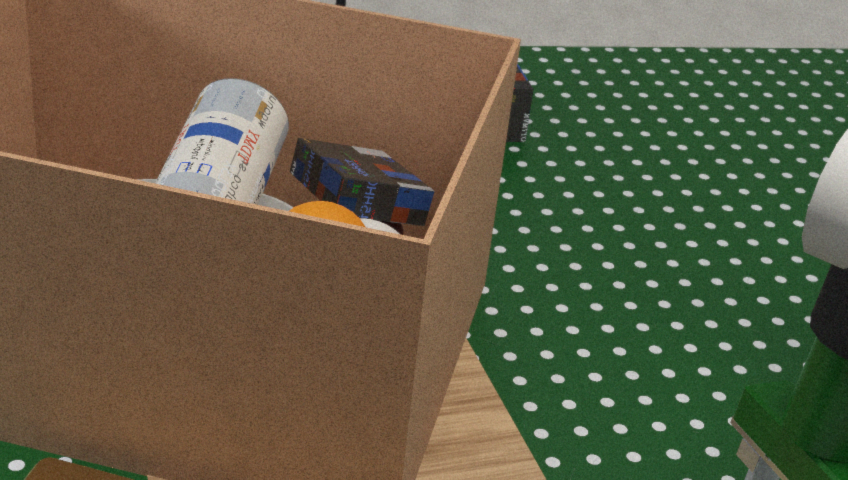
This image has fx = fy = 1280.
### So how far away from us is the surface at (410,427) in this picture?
Approximately 77.6 centimeters.

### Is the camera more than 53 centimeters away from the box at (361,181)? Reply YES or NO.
YES.

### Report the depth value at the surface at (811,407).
Approximately 63.5 centimeters.

